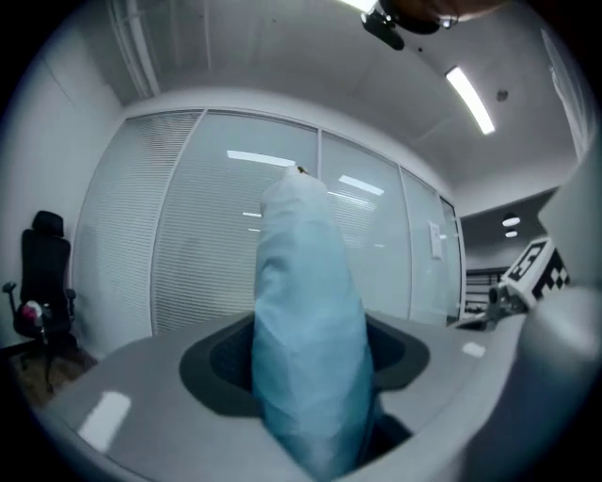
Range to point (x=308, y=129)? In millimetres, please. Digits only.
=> 1180
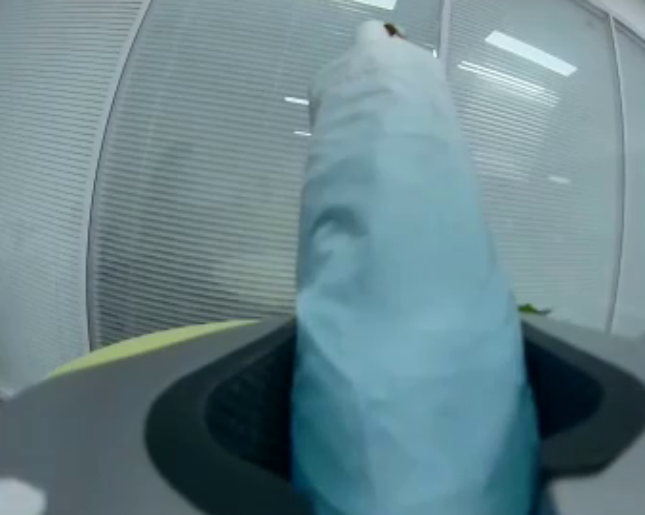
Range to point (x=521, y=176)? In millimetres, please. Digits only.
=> 892
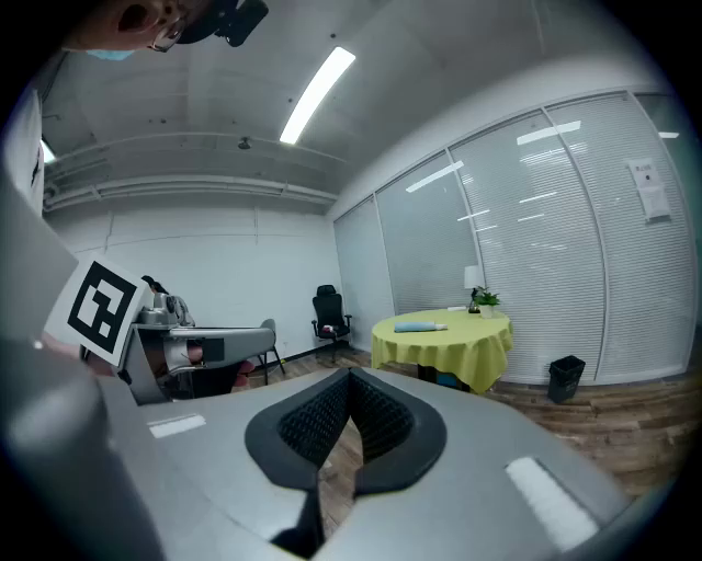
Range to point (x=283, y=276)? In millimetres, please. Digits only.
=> 2677
